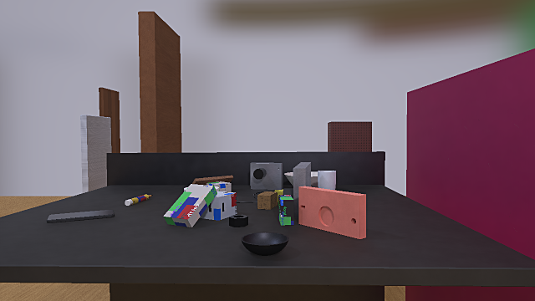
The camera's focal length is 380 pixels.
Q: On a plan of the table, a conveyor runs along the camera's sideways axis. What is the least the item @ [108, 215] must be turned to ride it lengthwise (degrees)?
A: about 25 degrees
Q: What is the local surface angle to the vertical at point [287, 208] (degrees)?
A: about 0 degrees
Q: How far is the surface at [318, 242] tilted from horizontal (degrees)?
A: about 0 degrees
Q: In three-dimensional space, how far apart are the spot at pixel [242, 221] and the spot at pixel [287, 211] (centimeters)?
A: about 11 cm
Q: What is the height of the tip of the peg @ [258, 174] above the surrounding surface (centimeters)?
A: about 4 cm
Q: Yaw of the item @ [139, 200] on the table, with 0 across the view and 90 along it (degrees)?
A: about 78 degrees
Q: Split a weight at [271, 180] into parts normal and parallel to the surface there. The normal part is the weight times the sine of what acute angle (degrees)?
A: about 0 degrees
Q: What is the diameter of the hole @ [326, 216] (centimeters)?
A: about 4 cm
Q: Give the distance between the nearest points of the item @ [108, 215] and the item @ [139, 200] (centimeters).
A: about 9 cm
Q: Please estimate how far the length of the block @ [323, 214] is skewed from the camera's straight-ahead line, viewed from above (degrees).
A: about 40 degrees
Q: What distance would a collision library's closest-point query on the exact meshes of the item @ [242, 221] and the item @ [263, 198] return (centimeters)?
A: about 17 cm
